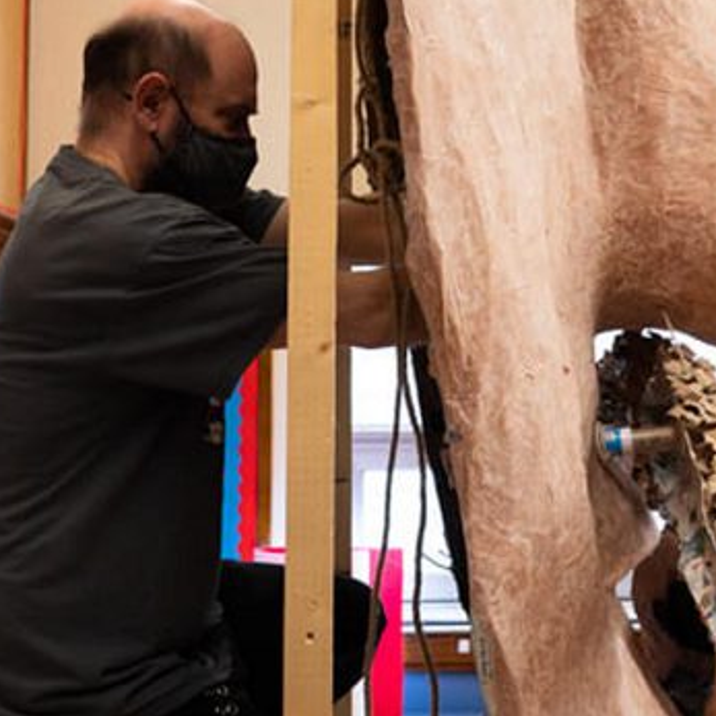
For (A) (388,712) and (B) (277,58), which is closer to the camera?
(A) (388,712)

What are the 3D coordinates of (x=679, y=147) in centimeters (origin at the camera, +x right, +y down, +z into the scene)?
(24, -16, 107)

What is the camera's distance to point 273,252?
1.10 meters

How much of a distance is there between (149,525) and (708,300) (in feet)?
1.64

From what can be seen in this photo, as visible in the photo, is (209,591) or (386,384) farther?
(386,384)

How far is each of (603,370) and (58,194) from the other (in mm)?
490

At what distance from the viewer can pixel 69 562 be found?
47.5 inches

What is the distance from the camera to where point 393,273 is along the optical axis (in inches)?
41.0

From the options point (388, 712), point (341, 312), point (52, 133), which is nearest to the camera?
point (341, 312)

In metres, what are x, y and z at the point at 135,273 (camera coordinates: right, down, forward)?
(-0.17, -0.07, 1.12)

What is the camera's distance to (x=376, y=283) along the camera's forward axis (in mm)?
1085

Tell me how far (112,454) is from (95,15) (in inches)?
84.4

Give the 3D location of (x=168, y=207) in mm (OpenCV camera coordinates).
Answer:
(-150, -119, 1140)

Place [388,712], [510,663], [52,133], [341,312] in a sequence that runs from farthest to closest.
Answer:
[52,133] → [388,712] → [341,312] → [510,663]

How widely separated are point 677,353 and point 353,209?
0.92ft

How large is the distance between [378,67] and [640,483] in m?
0.37

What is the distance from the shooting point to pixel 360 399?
349 centimetres

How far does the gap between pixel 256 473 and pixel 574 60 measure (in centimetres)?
204

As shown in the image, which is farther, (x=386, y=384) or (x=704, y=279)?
(x=386, y=384)

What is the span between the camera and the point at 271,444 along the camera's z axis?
308 cm

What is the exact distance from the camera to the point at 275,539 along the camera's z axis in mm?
3123

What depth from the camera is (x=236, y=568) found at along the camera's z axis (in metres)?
1.50

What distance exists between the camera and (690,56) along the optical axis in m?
1.08
